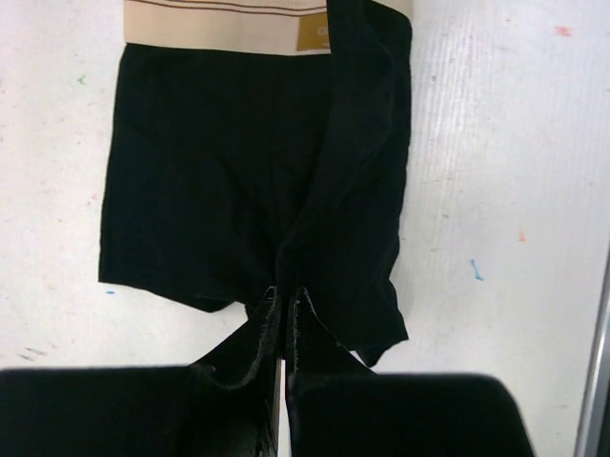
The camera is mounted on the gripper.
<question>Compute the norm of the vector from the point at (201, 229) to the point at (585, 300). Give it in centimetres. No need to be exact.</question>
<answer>27 centimeters</answer>
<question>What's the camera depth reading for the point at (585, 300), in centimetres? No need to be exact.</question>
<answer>25 centimeters</answer>
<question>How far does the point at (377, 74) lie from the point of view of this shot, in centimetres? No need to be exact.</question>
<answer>21 centimeters</answer>
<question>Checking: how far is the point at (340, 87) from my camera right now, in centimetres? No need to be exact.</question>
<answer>22 centimeters</answer>
